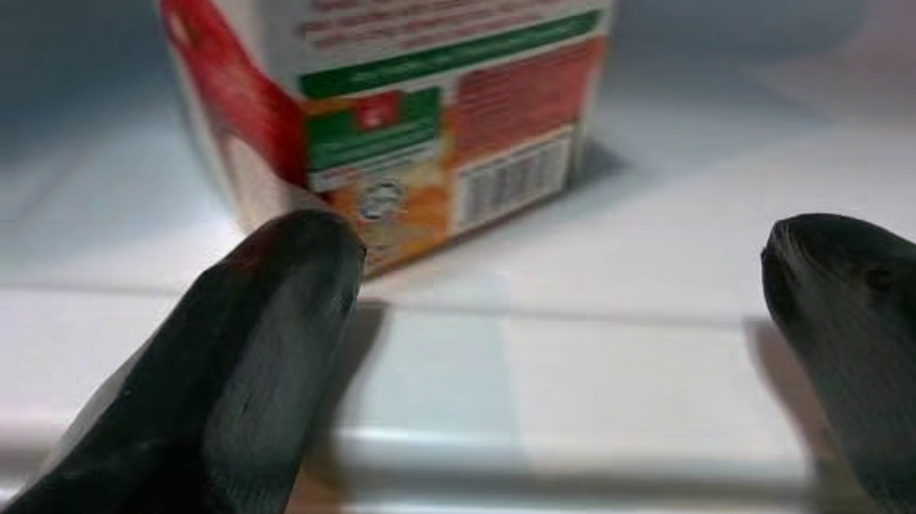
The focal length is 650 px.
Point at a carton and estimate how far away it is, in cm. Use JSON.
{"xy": [416, 51], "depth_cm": 10.3}
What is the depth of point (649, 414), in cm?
10.4
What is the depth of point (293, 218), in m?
0.10
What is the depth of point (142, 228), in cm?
12.9
